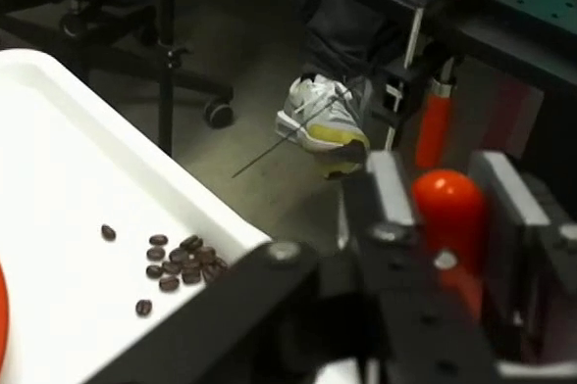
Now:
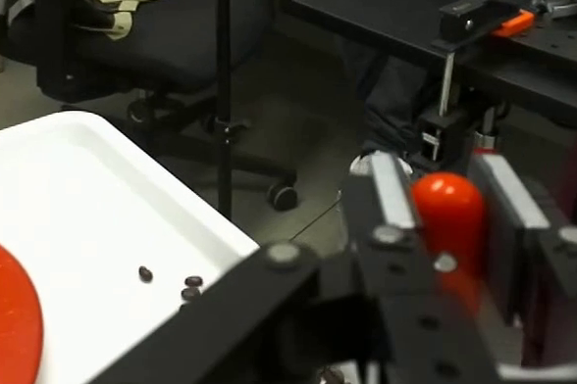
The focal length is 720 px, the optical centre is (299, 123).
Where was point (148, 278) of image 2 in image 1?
[111, 237]
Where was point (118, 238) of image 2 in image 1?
[77, 193]
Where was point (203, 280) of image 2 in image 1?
[169, 239]
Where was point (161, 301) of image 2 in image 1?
[127, 264]
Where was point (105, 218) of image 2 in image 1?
[61, 170]
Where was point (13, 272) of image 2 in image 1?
out of view
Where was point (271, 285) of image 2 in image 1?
on the gripper
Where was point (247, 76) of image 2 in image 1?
out of view
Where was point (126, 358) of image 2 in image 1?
on the gripper
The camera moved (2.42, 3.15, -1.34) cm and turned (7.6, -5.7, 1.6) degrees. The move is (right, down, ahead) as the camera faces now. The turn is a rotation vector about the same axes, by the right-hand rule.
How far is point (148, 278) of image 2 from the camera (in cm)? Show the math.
In image 1: (111, 237)
Lens distortion: small
With the camera's turn undone = (111, 237) rotated by (-7.6, 5.7, -1.6) degrees = (186, 339)
Shift in y = 339 − 278 = 61 px
Pixels from centre = 339 − 123 = 216 px
Depth = (focal length × move down − pixels from centre × move ahead) / shift = (720 × 3.15 − 216 × (-1.34)) / 61 = (2268 − (-289.44)) / 61 = 2557.44 / 61 = 41.9 cm
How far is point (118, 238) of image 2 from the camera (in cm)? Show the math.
In image 1: (77, 193)
Lens distortion: small
With the camera's turn undone = (77, 193) rotated by (-7.6, 5.7, -1.6) degrees = (153, 293)
Shift in y = 293 − 238 = 55 px
Pixels from centre = 293 − 123 = 170 px
Depth = (focal length × move down − pixels from centre × move ahead) / shift = (720 × 3.15 − 170 × (-1.34)) / 55 = (2268 − (-227.8)) / 55 = 2495.8 / 55 = 45.4 cm
